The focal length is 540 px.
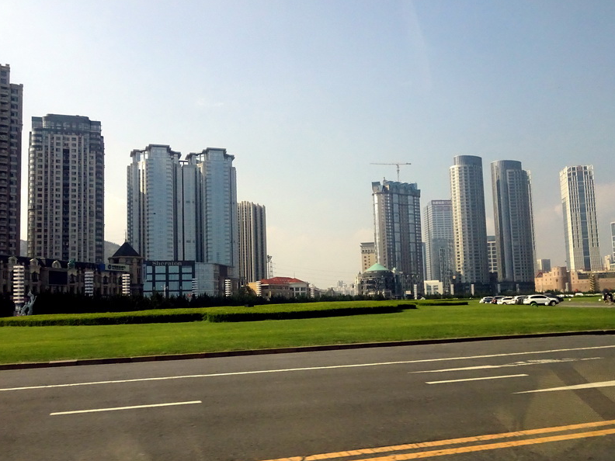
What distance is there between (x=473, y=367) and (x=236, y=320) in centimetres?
2366

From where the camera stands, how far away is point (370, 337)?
60.9 feet

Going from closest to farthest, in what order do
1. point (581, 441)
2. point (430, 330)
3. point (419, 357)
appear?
point (581, 441), point (419, 357), point (430, 330)

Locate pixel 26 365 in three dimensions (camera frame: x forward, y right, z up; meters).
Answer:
(13.46, -7.15, -3.43)

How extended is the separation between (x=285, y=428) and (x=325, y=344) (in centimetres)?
1005

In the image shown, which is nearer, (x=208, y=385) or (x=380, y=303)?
(x=208, y=385)

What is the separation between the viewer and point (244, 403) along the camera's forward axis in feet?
26.9

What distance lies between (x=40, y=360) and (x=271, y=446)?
10.6 metres

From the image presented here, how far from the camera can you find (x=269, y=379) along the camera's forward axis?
10553 millimetres

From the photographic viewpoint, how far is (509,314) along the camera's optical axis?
34284mm

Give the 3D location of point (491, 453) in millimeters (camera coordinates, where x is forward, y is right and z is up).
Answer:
(5662, 1916, -2339)

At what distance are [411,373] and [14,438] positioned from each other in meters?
7.17

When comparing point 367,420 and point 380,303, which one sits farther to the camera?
point 380,303

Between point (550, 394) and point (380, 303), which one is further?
point (380, 303)

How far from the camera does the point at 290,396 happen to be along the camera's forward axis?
8.67m

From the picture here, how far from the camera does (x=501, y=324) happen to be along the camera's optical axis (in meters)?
23.7

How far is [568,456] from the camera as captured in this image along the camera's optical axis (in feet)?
18.2

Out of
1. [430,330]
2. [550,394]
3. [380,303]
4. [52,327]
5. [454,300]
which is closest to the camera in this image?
[550,394]

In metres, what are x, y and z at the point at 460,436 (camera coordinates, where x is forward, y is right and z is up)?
(6.26, 1.76, -2.39)

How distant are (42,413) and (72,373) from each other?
4.54m

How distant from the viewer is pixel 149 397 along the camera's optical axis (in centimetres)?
889

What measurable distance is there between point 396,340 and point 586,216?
58749 mm

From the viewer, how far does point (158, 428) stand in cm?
681
